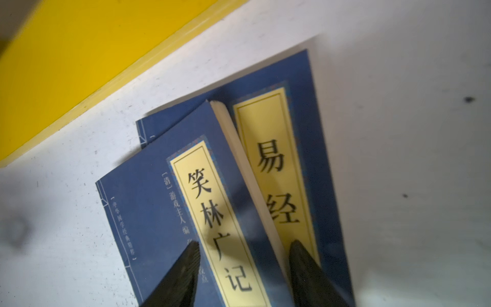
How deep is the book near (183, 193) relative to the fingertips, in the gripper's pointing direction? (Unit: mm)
21mm
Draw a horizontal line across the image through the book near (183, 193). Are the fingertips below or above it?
below
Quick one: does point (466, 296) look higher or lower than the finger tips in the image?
lower
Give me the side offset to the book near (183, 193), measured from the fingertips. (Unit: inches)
1.4in left
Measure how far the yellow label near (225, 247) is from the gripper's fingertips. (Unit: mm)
9mm
